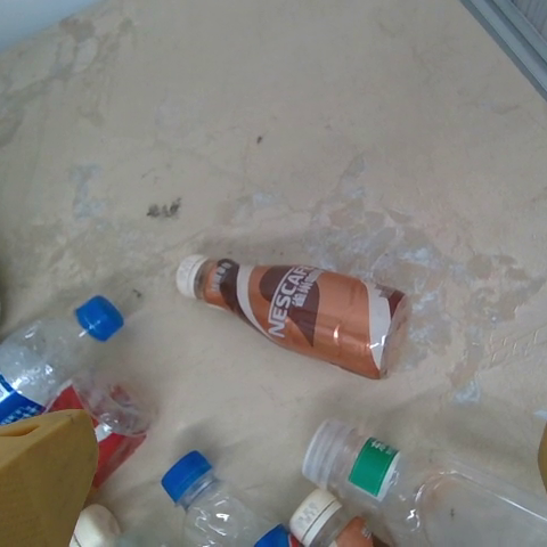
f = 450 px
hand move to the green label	Right: 3.2cm / down: 14.2cm / forward: 10.9cm.
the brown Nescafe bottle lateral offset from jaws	Left: 0.4cm.
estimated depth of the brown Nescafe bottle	26.9cm.
